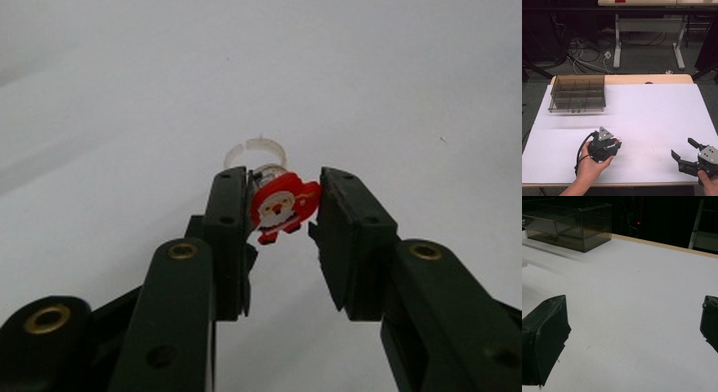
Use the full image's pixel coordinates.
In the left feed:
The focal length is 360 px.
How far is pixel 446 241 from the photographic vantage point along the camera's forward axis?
18.3 cm

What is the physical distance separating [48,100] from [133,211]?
0.09 metres

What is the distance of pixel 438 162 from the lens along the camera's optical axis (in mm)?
209

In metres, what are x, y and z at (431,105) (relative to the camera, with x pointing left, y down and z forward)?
(-0.112, -0.059, 0.232)

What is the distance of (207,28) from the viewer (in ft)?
0.80

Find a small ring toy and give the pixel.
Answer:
[284, 203]

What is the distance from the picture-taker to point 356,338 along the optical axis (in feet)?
0.51

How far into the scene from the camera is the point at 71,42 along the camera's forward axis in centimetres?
22.2

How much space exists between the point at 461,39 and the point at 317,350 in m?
0.26

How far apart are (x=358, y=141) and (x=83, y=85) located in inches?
6.48

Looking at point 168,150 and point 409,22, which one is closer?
point 168,150

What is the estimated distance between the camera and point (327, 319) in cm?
15.7

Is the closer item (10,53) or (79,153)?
(79,153)

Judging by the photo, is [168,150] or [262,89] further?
[262,89]

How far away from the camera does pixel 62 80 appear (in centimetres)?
20.6

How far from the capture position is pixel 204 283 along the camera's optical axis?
0.06 metres

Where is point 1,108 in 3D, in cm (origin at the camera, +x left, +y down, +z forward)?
(14.2, -4.8, 19.2)

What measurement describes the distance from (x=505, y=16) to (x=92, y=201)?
0.35m
